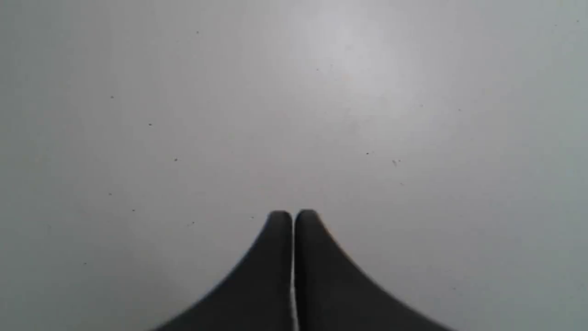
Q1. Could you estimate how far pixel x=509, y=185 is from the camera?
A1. 8.9 inches

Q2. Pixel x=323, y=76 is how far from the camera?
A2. 8.8 inches

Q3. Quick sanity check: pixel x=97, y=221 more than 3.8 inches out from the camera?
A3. yes

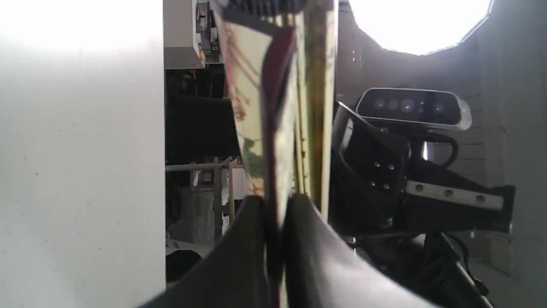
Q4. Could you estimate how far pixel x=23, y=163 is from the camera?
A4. 8.5 inches

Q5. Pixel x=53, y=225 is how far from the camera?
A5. 9.7 inches

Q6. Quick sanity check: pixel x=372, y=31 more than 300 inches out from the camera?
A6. no

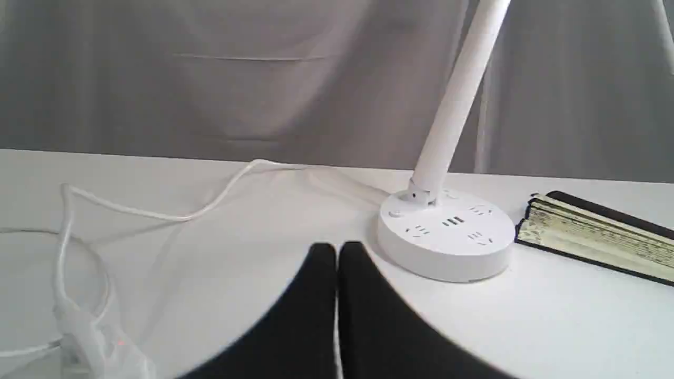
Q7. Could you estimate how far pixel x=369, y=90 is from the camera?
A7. 55.6 inches

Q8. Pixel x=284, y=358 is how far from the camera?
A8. 2.6 inches

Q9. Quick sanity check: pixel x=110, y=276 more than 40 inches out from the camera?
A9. no

